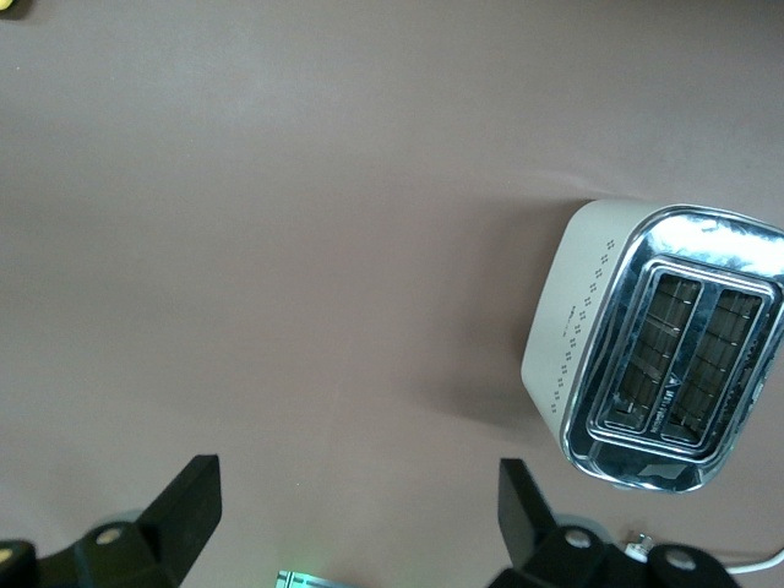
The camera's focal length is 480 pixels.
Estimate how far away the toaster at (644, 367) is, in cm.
40.8
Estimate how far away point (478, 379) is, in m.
0.590
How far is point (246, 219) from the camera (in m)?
0.550
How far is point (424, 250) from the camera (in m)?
0.555
